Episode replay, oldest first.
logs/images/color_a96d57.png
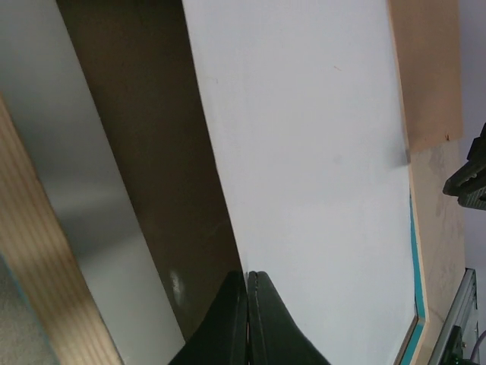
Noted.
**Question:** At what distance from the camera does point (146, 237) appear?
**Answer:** 12.4 cm, roughly.

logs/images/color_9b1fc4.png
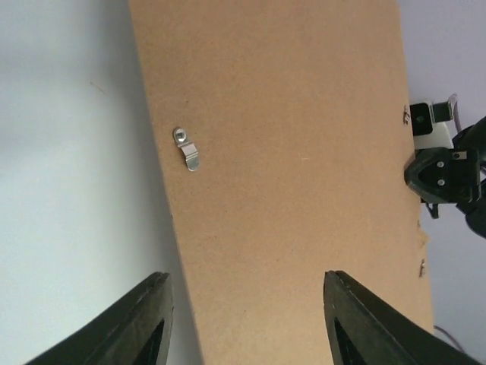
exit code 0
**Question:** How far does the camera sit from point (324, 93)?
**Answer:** Maybe 21.9 cm.

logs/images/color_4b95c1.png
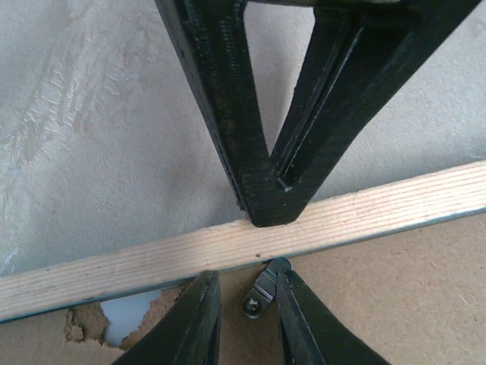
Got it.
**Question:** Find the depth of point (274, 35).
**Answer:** Around 13.6 cm.

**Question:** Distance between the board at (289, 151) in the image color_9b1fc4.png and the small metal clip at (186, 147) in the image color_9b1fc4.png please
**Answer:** Roughly 7.6 cm.

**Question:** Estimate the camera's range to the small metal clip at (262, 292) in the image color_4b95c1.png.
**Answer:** 9.6 cm from the camera.

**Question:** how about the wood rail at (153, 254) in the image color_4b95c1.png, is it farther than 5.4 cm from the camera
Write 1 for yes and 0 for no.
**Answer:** 1

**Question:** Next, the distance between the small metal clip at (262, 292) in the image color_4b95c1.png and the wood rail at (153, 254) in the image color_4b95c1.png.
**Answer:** I'd say 3.8 cm.

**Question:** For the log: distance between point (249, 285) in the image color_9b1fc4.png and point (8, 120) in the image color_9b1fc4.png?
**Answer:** Close to 13.9 cm.

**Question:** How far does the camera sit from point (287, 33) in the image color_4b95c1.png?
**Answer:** Somewhere near 13.6 cm.

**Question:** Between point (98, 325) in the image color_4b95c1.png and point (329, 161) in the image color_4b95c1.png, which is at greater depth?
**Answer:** Point (98, 325) in the image color_4b95c1.png is farther.

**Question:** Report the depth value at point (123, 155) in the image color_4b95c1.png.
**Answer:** I'd estimate 13.0 cm.

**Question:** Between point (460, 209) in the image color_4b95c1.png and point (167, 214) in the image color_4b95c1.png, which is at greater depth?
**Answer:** Probably point (167, 214) in the image color_4b95c1.png.

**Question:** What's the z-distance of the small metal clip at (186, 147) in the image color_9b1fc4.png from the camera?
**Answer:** 13.3 cm from the camera.

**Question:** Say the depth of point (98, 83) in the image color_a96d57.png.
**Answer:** Approximately 11.1 cm.

